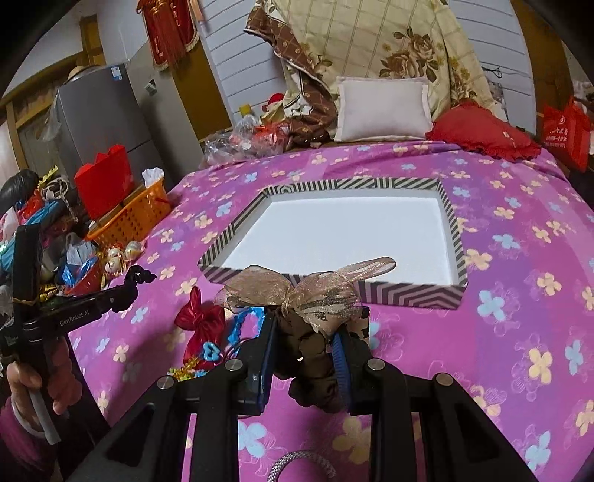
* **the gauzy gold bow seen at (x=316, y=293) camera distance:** 0.119 metres
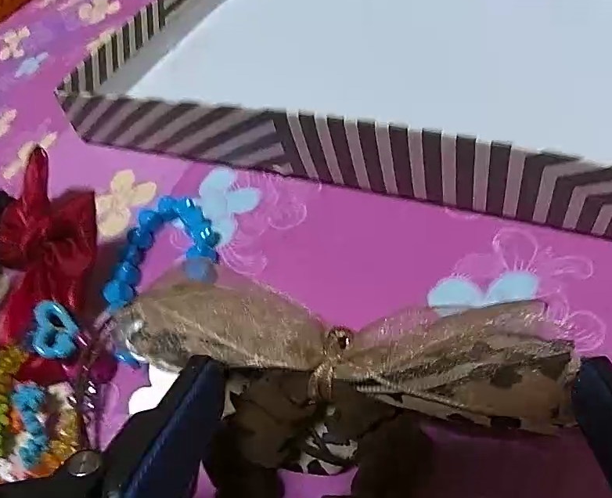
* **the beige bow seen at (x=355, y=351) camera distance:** 0.116 metres
